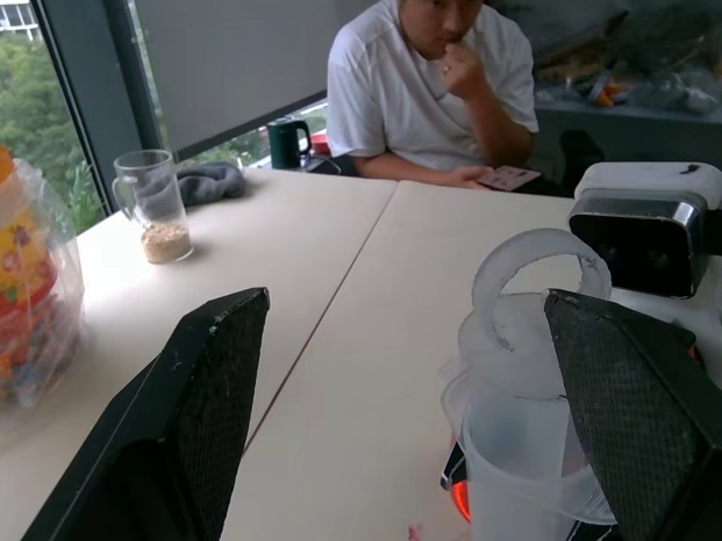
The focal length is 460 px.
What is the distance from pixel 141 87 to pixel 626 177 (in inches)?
40.36

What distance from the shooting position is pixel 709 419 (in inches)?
2.29

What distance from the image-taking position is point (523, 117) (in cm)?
100.1

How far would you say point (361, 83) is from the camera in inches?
37.13

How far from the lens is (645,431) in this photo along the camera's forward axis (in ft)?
0.219

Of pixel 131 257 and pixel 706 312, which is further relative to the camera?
pixel 131 257

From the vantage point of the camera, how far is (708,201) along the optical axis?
152 mm

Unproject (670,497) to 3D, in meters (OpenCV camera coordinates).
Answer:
(0.042, 0.031, 0.062)

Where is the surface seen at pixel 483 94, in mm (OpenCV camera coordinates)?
(246, -355, 917)

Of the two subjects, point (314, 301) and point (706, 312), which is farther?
point (314, 301)

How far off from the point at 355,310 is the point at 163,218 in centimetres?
25.9

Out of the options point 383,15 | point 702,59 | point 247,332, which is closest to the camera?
point 247,332

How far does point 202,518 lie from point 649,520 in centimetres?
6.5

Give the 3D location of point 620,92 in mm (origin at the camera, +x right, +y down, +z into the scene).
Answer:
(759, -524, 1324)

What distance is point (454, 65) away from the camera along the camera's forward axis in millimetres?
895

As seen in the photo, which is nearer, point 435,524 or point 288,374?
point 435,524

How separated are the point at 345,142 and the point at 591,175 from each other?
0.881 m

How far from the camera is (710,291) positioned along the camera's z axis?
169 mm

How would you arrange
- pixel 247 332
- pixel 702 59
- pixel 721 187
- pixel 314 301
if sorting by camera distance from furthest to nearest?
pixel 702 59 > pixel 314 301 > pixel 721 187 > pixel 247 332

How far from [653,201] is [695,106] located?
4.840ft

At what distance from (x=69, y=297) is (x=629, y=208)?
431mm

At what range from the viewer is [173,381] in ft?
0.211

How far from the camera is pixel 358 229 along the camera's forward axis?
0.620 m
